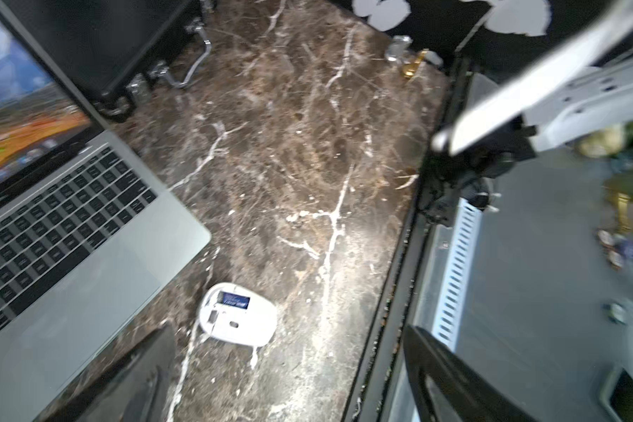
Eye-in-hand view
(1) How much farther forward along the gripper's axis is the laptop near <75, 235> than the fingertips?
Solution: 19.2 centimeters.
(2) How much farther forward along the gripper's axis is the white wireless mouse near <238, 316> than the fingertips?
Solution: 14.0 centimeters.
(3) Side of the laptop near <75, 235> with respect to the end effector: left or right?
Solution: Left, judging by the image.
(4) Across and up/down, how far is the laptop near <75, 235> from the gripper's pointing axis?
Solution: To line the gripper up with the laptop near <75, 235> in its own frame, it should move 27.0 centimeters to the left and 8.3 centimeters down.
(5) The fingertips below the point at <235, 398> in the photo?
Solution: No.
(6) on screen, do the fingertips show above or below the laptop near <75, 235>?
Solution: The fingertips appear below the laptop near <75, 235> in the picture.
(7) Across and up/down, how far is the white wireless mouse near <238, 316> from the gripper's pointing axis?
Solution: Move the gripper 6.0 centimeters to the left and 16.0 centimeters down.
